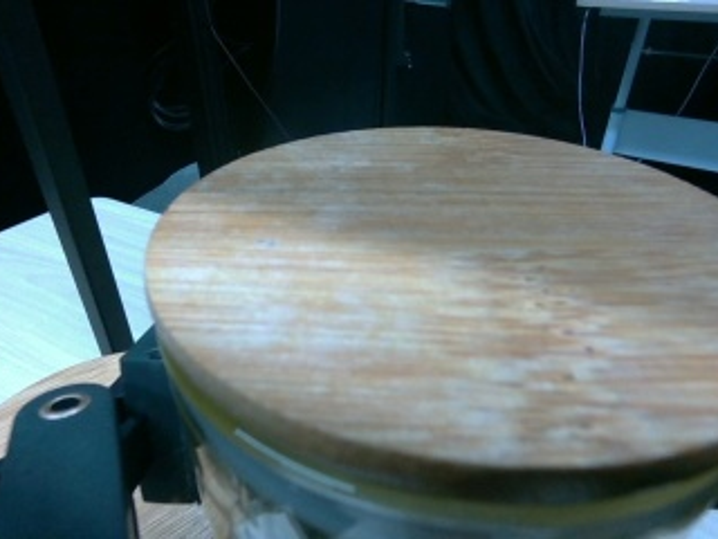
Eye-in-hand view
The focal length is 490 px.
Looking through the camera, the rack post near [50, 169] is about 15.2 cm away.
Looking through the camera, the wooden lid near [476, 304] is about 6.4 cm away.
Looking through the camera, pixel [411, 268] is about 7.0 cm away.
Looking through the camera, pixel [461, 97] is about 200.1 cm away.
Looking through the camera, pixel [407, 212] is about 8.4 cm away.
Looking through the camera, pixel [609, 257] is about 7.3 cm away.
